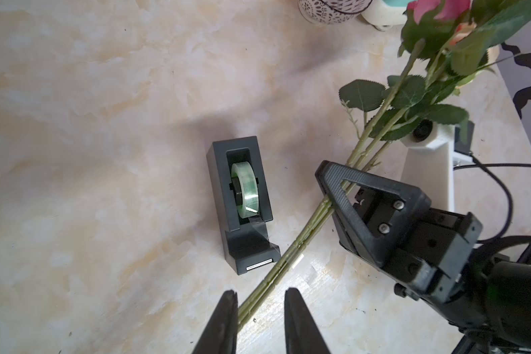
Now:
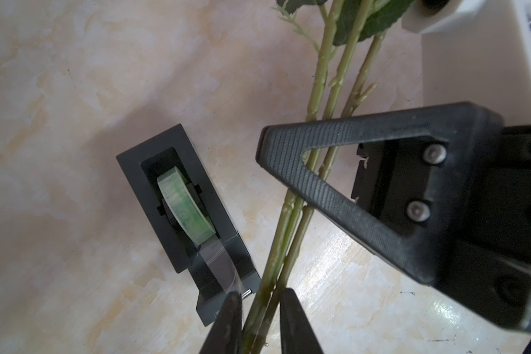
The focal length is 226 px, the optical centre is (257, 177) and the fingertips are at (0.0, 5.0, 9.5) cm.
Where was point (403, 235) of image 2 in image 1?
[375, 236]
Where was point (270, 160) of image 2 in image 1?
[326, 176]
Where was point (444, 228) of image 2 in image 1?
[393, 241]
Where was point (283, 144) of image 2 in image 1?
[334, 171]
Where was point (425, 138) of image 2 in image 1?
[396, 196]
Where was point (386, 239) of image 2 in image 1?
[366, 235]
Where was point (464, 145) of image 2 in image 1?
[412, 205]
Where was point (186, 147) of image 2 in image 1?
[256, 151]
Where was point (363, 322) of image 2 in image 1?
[326, 324]
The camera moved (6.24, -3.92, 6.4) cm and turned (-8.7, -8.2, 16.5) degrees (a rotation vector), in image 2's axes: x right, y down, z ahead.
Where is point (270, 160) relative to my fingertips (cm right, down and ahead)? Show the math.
Match in image 1: (326, 176)
Lens distortion: small
Corrected for the turn = (326, 176) rotated by (8.7, 8.2, -16.5) degrees = (356, 115)
Shift in x = 356 - 270 = 86 px
Pixels from centre = 356 - 257 = 99 px
Depth = (focal length * move right - pixels from centre * move ahead) / shift = (226 * 6.24 - 99 * 6.4) / 86 = (1410.24 - 633.6) / 86 = 776.64 / 86 = 9.0 cm
Right of the camera = (x - centre x) * depth / focal length = (270 - 257) * 9.0 / 226 = 0.5 cm
Down from the camera = (y - centre y) * depth / focal length = (160 - 177) * 9.0 / 226 = -0.7 cm
Offset = (right, down, depth) - fingertips = (0.5, -0.7, 9.0) - (0.0, 5.0, 9.5) = (0.5, -5.7, -0.5) cm
If I closed now, would that point be between the fingertips? no
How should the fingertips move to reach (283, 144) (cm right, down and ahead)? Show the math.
Match in image 1: (334, 171)
Lens distortion: small
Corrected for the turn = (334, 171) rotated by (8.7, 8.2, -16.5) degrees = (364, 107)
Shift in x = 364 - 283 = 81 px
Pixels from centre = 364 - 257 = 107 px
Depth = (focal length * move right - pixels from centre * move ahead) / shift = (226 * 6.24 - 107 * 6.4) / 81 = (1410.24 - 684.8) / 81 = 725.44 / 81 = 9.0 cm
Right of the camera = (x - centre x) * depth / focal length = (283 - 257) * 9.0 / 226 = 1.0 cm
Down from the camera = (y - centre y) * depth / focal length = (144 - 177) * 9.0 / 226 = -1.3 cm
Offset = (right, down, depth) - fingertips = (1.0, -1.3, 9.0) - (0.0, 5.0, 9.5) = (1.0, -6.3, -0.5) cm
If I closed now, would that point be between the fingertips? no
